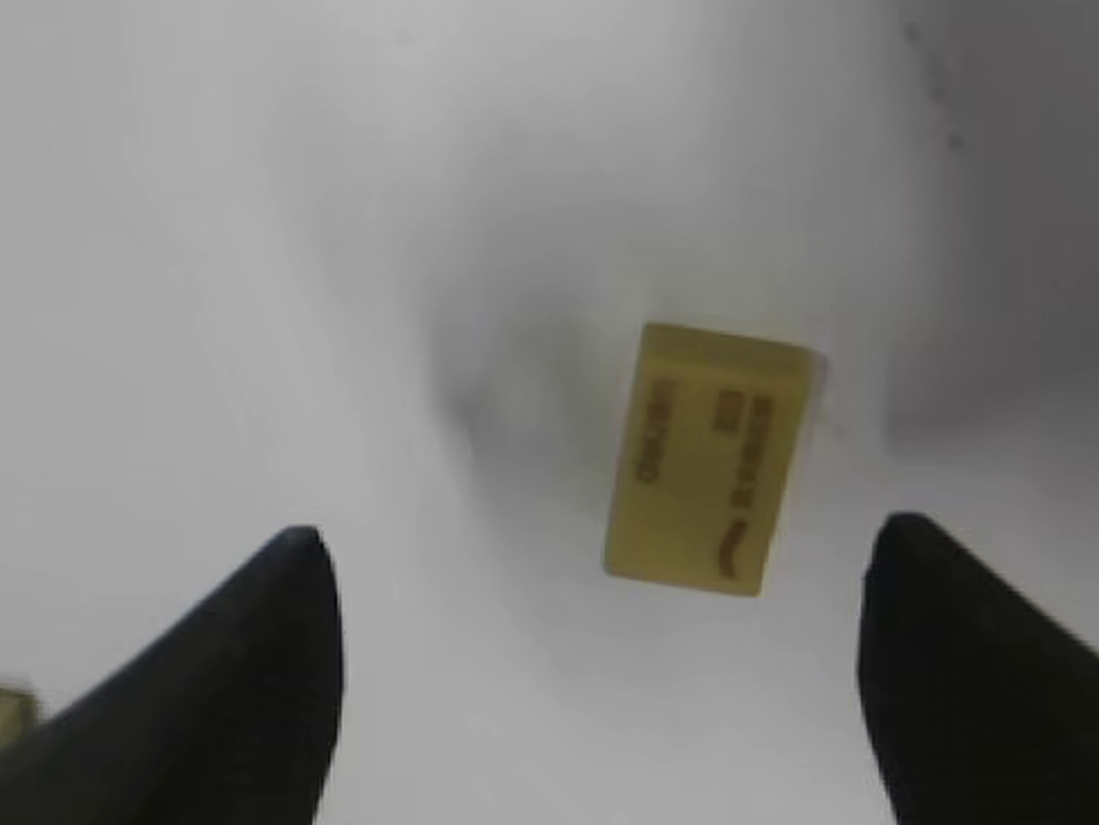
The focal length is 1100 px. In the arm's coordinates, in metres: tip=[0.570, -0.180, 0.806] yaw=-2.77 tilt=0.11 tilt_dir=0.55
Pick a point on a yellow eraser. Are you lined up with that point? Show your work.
Yellow eraser: pixel (718, 401)
Spot straight below the gripper: (618, 522)
Gap right in the image ≈ 0.012 m
Gap up in the image ≈ 0.017 m
Image right, in the arm's axes = (cos(yaw), sin(yaw)) = (cos(-2.77), sin(-2.77)) = (-0.932, -0.363)
Image up, in the arm's axes = (-sin(yaw), cos(yaw)) = (0.363, -0.932)
Move = gap right · image right + gap up · image up = 0.012 · (-0.932, -0.363) + 0.017 · (0.363, -0.932) = (-0.005, -0.020) m
Goal = tip + move = (0.570, -0.180) + (-0.005, -0.020) = (0.565, -0.200) m
Distance to move = √((-0.005)² + (-0.020)²) = 0.021 m
Lined up (within 0.02 m)? 0.021 ≥ 0.02, so no
